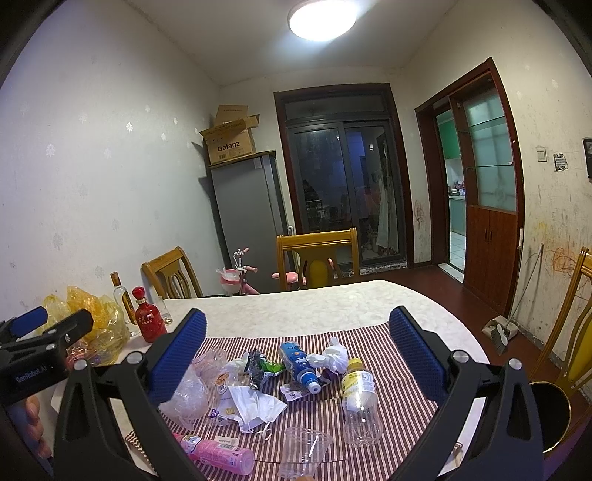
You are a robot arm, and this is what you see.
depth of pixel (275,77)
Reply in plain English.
2.32 m or so.

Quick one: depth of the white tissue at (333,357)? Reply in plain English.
0.41 m, roughly.

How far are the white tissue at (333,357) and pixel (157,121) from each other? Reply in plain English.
Roughly 1.70 m in a straight line.

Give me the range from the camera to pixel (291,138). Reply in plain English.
The depth is 2.62 m.

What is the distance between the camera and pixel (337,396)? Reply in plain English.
Roughly 0.38 m from the viewpoint.

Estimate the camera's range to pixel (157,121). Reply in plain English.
About 1.18 m from the camera.

